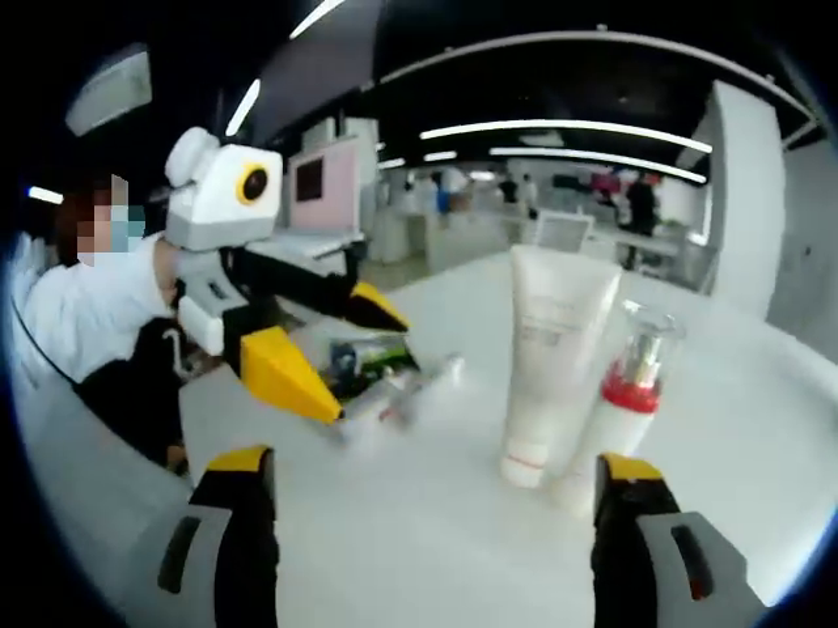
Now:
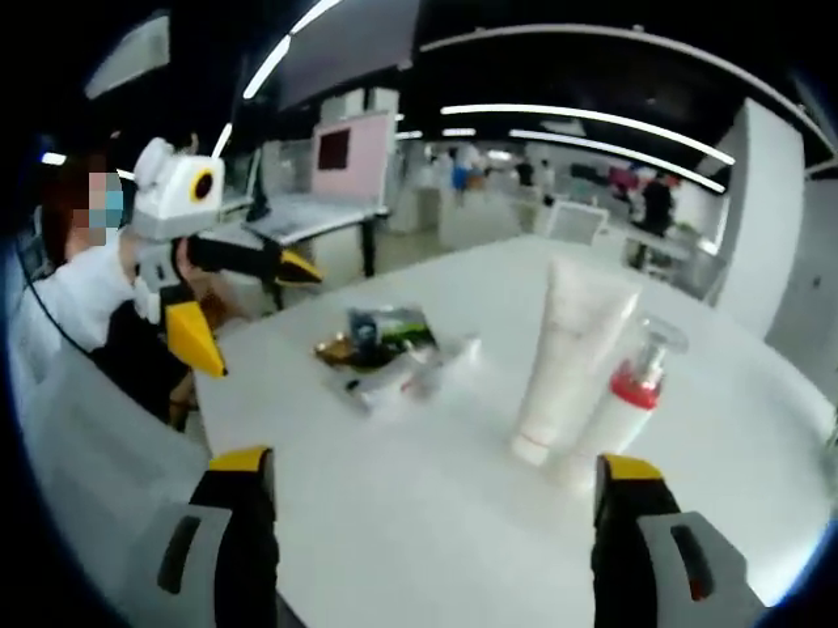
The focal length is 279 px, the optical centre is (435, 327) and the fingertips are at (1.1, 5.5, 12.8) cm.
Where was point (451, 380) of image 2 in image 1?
[432, 404]
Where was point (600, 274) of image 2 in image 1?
[573, 261]
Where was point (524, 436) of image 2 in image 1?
[512, 457]
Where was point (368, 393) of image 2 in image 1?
[345, 424]
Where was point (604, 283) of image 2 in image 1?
[579, 271]
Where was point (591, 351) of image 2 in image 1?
[573, 352]
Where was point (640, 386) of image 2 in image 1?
[637, 387]
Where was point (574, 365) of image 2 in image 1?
[556, 371]
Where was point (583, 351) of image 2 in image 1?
[564, 353]
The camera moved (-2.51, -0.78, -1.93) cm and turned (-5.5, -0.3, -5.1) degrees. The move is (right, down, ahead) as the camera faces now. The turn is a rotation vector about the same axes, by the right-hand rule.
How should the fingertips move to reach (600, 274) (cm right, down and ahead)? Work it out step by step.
Same point in image 1: (573, 261)
Lens distortion: too large to triangulate
Depth by eye ≈ 14.6 cm
Right of the camera ≈ 10.0 cm
Down from the camera ≈ -3.2 cm
Offset = (right, down, depth) - fingertips = (10.0, -3.2, 14.6) - (1.1, 5.5, 12.8) = (8.9, -8.7, 1.8) cm
Would the fingertips close on that exact spot? no
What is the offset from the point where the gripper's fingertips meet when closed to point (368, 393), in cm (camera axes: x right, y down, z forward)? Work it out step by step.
Same point in image 1: (345, 424)
Lens distortion: too large to triangulate
Depth by eye ≈ 27.0 cm
Right of the camera ≈ -6.8 cm
Down from the camera ≈ 6.7 cm
Offset = (right, down, depth) - fingertips = (-6.8, 6.7, 27.0) - (1.1, 5.5, 12.8) = (-7.9, 1.2, 14.2) cm
Would the fingertips close on that exact spot? no
